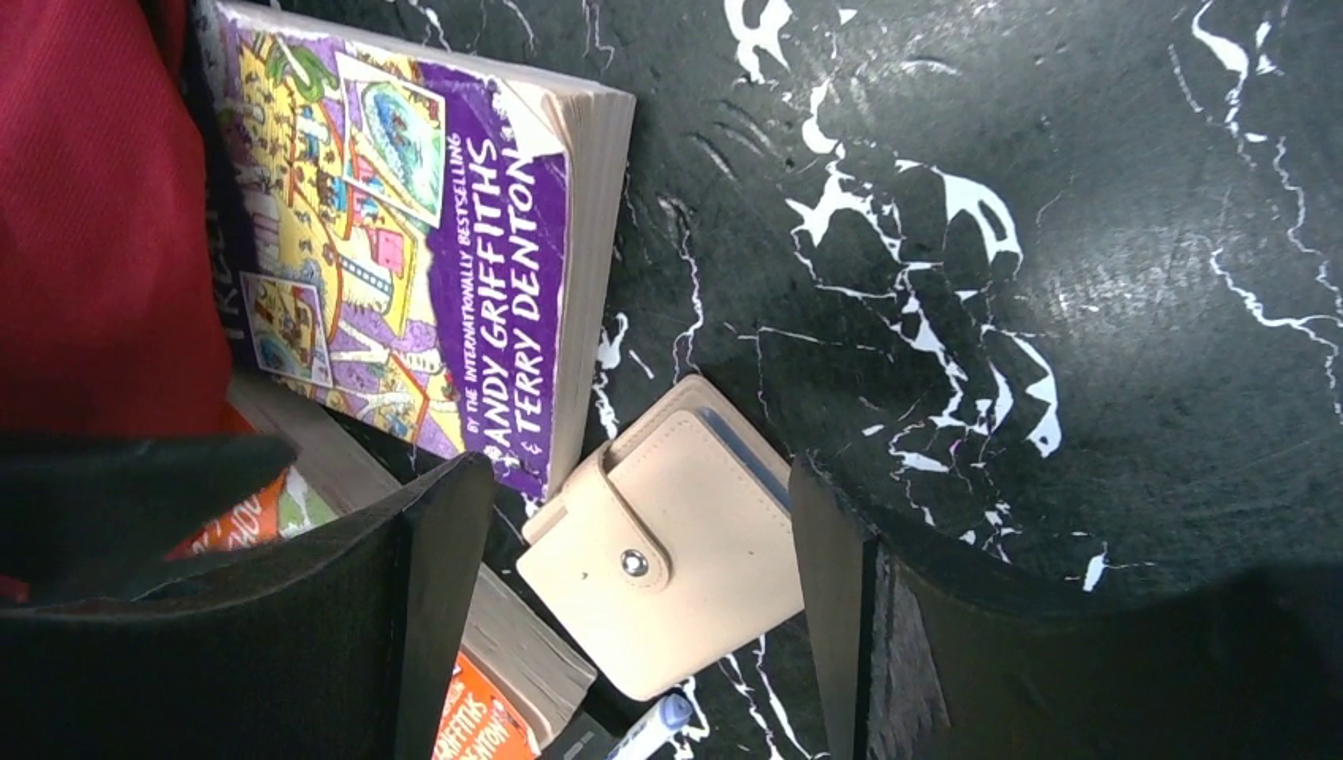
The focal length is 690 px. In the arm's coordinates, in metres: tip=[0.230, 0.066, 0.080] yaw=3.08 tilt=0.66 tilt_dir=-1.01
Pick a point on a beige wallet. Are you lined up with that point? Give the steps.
Beige wallet: at (659, 566)
Where the gripper would land, going straight down: (740, 372)
Gap right in the picture: about -0.018 m
Gap up in the picture: about -0.061 m
Picture right, in the arm's axes = (cos(yaw), sin(yaw)) = (cos(3.08), sin(3.08)) = (-0.998, 0.062)
Picture up, in the arm's axes = (-sin(yaw), cos(yaw)) = (-0.062, -0.998)
Move = gap right * picture right + gap up * picture up = -0.018 * (-0.998, 0.062) + (-0.061) * (-0.062, -0.998) = (0.022, 0.060) m
New position = tip + move = (0.230, 0.066) + (0.022, 0.060) = (0.252, 0.126) m
Distance to move = sqrt(0.022^2 + 0.060^2) = 0.064 m
Lined up (within 0.02 m)? 0.064 >= 0.02, so no
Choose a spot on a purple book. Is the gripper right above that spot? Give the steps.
Purple book: at (403, 257)
Where the gripper would land, going straight down: (740, 372)
Gap right in the picture: about -0.103 m
Gap up in the picture: about 0.032 m
Picture right, in the arm's axes = (cos(yaw), sin(yaw)) = (cos(3.08), sin(3.08)) = (-0.998, 0.062)
Picture up, in the arm's axes = (-sin(yaw), cos(yaw)) = (-0.062, -0.998)
Move = gap right * picture right + gap up * picture up = -0.103 * (-0.998, 0.062) + 0.032 * (-0.062, -0.998) = (0.101, -0.038) m
New position = tip + move = (0.230, 0.066) + (0.101, -0.038) = (0.331, 0.028) m
Distance to move = sqrt(0.101^2 + (-0.038)^2) = 0.108 m
Lined up (within 0.02 m)? 0.108 >= 0.02, so no
